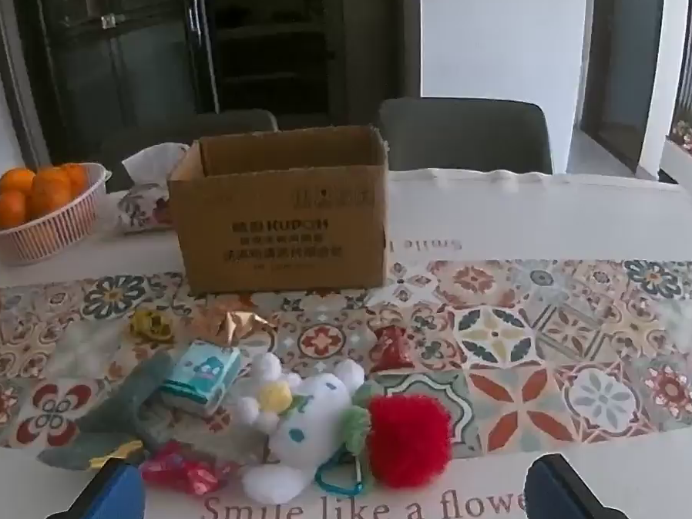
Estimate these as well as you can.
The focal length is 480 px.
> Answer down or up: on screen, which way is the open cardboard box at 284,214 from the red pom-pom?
up
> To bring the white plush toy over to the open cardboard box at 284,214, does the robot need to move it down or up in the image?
up
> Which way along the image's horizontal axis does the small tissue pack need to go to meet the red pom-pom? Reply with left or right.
right
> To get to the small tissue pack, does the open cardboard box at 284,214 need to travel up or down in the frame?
down
